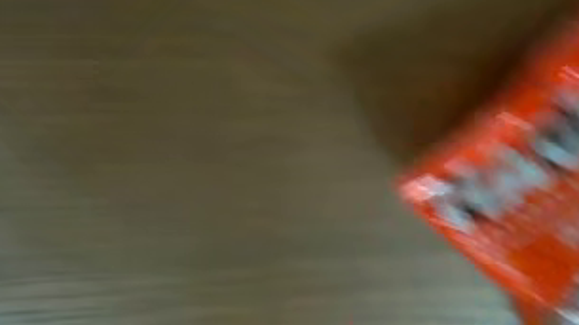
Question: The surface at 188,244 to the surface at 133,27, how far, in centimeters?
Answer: 8.1 cm

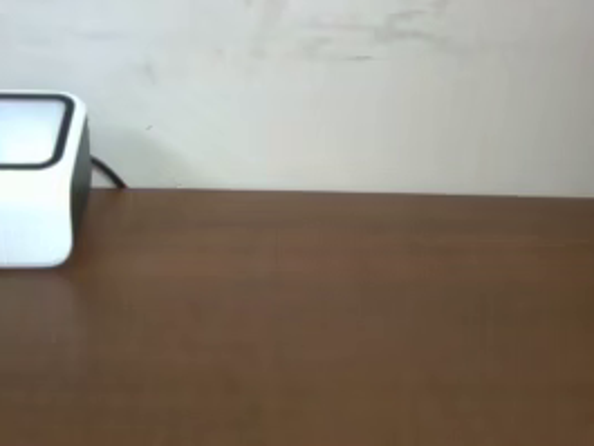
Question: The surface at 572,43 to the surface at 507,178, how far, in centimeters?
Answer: 12.0 cm

